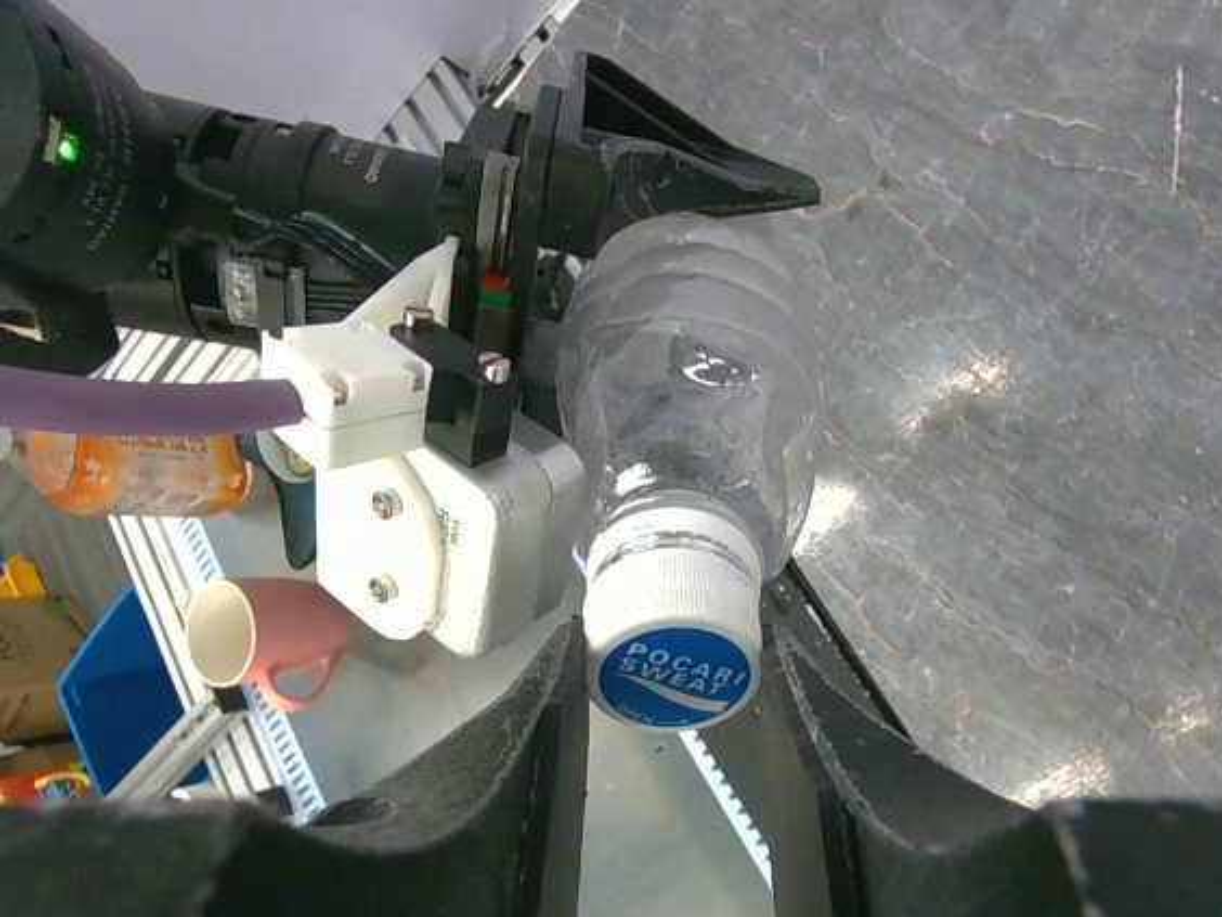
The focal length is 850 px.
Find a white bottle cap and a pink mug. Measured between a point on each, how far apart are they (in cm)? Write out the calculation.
White bottle cap: at (672, 612), depth ≈ 12.9 cm
Pink mug: at (256, 629), depth ≈ 62.2 cm
Offset in the image plane ≈ 32.4 cm
Depth offset = 62.2 − 12.9 = 49.3 cm
Distance = √(offset in the image plane² + depth offset²) = √(32.4² + 49.3²) = 59.0 cm
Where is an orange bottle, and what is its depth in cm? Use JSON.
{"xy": [89, 475], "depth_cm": 65.6}
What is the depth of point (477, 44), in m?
0.69
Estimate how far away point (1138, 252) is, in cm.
45.5
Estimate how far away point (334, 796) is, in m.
0.73
